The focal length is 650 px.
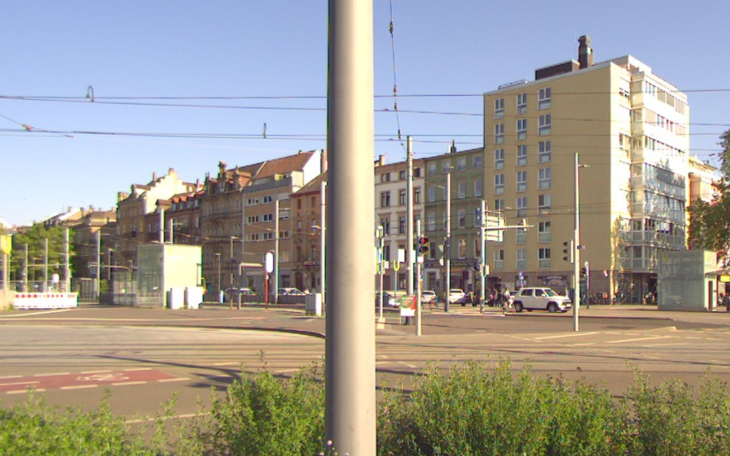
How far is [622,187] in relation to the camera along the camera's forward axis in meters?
63.6

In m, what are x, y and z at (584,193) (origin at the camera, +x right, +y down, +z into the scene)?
(21.95, -3.32, 62.86)

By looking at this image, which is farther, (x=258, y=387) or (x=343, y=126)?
(x=258, y=387)

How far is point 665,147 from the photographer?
67839 millimetres

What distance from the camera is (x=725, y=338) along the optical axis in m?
17.2

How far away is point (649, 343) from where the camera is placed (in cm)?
1592

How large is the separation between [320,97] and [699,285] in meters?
46.5

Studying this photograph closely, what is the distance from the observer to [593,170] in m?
62.2

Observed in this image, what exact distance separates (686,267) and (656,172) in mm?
24612

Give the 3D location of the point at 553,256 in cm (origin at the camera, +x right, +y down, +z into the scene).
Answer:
(1950, 274, 6508)

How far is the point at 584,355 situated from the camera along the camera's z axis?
13.2 m

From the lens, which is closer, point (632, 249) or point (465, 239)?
point (632, 249)

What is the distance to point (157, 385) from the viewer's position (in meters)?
9.95

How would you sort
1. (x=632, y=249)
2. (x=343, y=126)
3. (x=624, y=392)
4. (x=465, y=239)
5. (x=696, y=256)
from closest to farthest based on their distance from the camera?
(x=343, y=126) < (x=624, y=392) < (x=696, y=256) < (x=632, y=249) < (x=465, y=239)

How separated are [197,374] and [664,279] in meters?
42.6

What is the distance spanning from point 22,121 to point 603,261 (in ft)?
176

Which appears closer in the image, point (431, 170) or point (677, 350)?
point (677, 350)

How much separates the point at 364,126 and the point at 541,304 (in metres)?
38.2

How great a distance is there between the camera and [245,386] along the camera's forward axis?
9.82 meters

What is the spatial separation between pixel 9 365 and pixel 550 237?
58752 millimetres

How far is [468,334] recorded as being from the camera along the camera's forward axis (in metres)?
18.8

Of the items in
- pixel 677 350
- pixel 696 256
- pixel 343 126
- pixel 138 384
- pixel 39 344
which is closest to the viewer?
pixel 343 126

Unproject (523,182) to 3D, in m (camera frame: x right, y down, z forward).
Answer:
(17.04, -4.67, 68.34)
